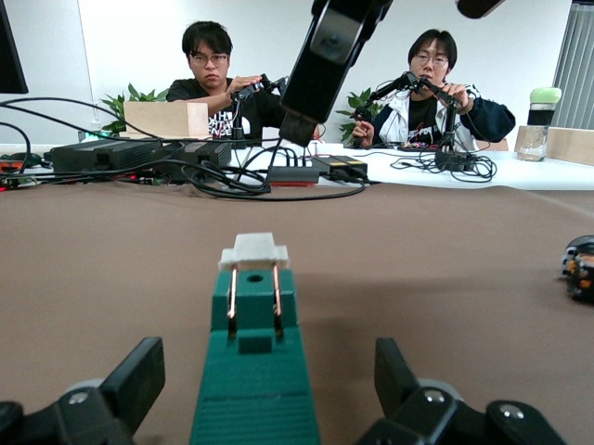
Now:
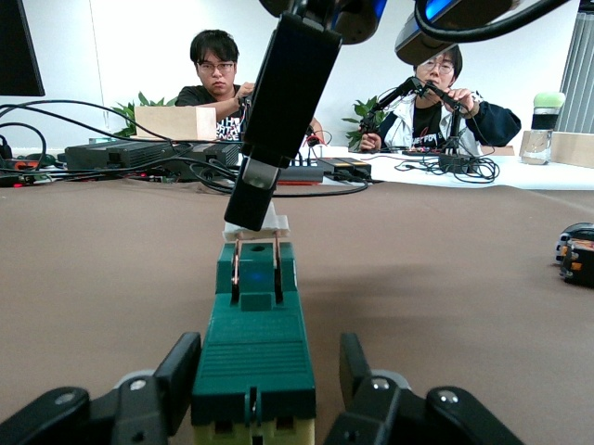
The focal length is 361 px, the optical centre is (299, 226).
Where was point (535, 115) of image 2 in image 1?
[531, 111]
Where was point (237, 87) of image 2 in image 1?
[229, 81]
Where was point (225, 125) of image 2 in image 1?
[218, 119]
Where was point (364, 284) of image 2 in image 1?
[366, 304]
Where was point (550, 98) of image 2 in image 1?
[547, 94]
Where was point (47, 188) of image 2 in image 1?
[32, 192]
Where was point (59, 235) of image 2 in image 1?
[44, 249]
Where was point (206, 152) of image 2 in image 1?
[198, 153]
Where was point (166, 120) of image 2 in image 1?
[156, 116]
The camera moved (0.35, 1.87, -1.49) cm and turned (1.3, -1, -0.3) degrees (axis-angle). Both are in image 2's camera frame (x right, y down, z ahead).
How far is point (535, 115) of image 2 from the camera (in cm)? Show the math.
Match in image 1: (531, 111)
Lens distortion: small
Corrected for the turn = (531, 111) rotated by (-1.3, 1, 0.3) degrees = (539, 120)
Disparity in y = 120 − 115 = 5 px, too small to triangulate
Estimated depth ≈ 111.8 cm
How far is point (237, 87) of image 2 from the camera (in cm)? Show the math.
Match in image 1: (229, 81)
Lens distortion: small
Corrected for the turn = (229, 81) rotated by (-1.3, 1, 0.3) degrees = (237, 91)
Disparity in y = 91 − 87 = 4 px, too small to triangulate
Estimated depth ≈ 185.4 cm
